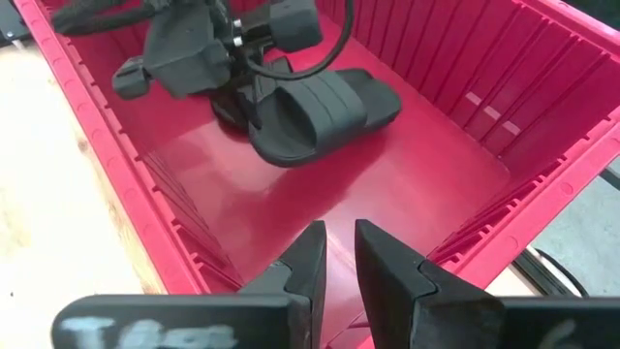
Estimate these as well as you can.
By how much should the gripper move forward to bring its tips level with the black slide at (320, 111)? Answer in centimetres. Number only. 23.6
